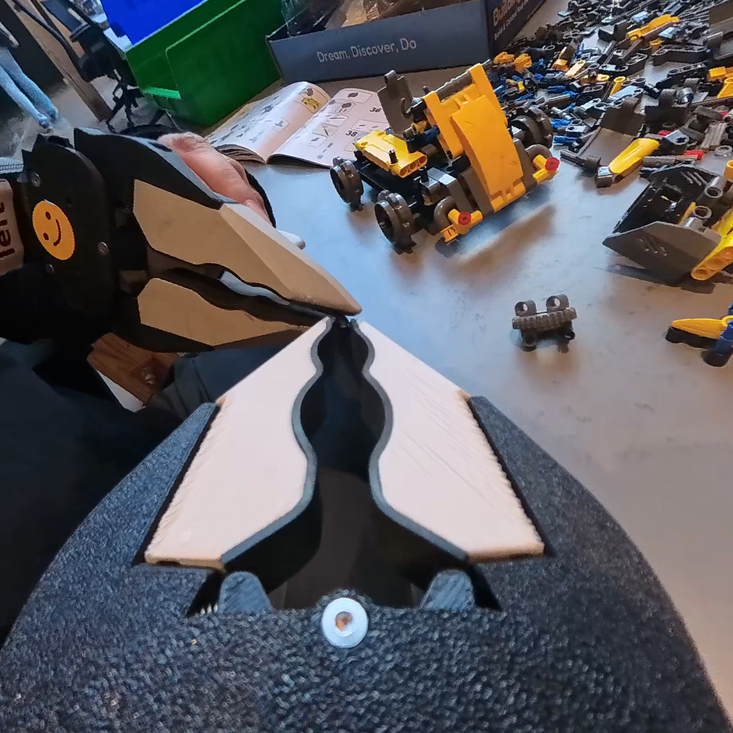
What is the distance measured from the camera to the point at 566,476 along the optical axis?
7.9cm

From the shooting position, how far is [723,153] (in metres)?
0.25

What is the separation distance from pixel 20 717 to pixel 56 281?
19.8 cm

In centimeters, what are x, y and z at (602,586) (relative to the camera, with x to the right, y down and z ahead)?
(3.5, 3.2, 6.2)

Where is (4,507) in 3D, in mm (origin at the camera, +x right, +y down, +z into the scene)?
(-176, 69, 188)

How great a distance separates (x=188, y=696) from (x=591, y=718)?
0.04 meters

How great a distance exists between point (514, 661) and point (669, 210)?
0.23 metres

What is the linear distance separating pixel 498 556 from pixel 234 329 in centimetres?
13.5

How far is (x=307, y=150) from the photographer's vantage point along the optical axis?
0.42 m

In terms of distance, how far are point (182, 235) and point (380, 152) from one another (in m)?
0.20

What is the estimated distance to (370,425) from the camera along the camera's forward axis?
107 mm

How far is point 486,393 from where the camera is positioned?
8.17 inches

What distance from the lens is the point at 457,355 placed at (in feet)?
0.74

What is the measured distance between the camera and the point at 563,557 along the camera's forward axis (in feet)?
0.21

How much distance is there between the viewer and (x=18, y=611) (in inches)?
6.61

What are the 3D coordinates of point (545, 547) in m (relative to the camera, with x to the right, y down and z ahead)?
(0.028, 0.029, 0.067)

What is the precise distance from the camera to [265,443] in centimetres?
8.3

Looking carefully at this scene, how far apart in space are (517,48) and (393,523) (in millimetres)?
511
